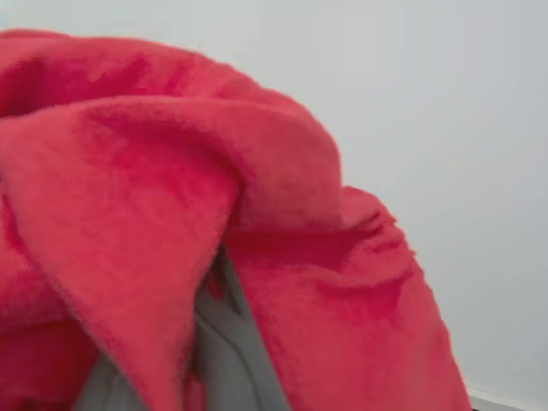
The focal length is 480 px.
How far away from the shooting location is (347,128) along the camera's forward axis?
65.8 centimetres

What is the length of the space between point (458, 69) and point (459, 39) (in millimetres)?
33

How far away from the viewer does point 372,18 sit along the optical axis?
0.591 meters

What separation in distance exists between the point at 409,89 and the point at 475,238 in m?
0.208

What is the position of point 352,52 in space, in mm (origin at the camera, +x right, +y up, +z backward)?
(93, 192, -617)

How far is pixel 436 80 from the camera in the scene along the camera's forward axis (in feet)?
1.945

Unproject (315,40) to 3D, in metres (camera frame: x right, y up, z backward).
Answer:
(0.049, 0.214, -0.627)

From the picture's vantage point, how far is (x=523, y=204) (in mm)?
610

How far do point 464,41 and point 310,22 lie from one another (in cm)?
18.1

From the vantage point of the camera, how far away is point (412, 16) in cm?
57.5

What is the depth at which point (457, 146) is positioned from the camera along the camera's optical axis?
0.613 meters

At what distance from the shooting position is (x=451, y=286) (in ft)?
2.260

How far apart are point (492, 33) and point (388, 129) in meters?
0.153

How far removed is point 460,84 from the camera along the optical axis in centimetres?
58.4

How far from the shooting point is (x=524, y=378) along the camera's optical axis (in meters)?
0.698

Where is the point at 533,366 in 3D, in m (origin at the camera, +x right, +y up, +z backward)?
(0.339, -0.214, -0.686)
